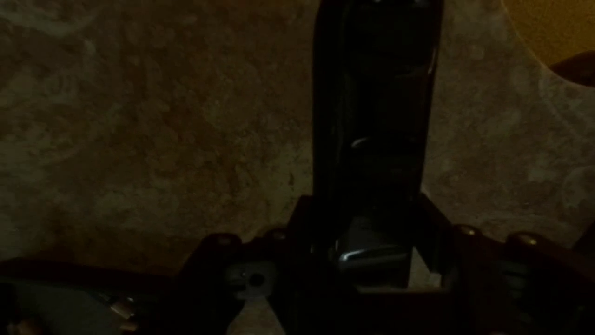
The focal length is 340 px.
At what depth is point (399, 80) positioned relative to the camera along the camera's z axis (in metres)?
0.12

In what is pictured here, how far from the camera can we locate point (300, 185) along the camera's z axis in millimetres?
268

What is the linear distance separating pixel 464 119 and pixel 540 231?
0.375ft

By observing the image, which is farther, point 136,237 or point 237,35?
point 136,237

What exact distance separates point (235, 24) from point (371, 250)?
7.38 inches

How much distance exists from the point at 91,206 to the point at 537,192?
0.35m

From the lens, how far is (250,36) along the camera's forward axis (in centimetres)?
24.8

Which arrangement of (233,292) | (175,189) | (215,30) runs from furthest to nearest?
(175,189), (215,30), (233,292)

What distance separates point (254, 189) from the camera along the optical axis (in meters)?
0.27

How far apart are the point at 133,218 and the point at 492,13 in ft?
1.02

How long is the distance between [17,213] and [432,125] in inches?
13.01

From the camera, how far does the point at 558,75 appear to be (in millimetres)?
255

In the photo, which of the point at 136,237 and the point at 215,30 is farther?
the point at 136,237

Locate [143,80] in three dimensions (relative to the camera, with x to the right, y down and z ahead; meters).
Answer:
(-0.115, -0.066, 0.252)

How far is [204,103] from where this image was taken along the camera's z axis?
0.26 meters

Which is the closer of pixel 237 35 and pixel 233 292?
pixel 233 292

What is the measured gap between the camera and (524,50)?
0.824 feet

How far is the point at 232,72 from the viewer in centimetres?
25.2

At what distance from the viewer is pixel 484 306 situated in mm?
78

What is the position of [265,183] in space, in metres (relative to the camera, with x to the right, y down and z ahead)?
(-0.027, 0.010, 0.267)

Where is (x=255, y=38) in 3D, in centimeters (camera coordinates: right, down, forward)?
(-3.2, -9.6, 24.8)

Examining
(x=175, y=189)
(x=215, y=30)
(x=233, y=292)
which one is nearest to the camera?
(x=233, y=292)

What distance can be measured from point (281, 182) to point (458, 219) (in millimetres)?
145
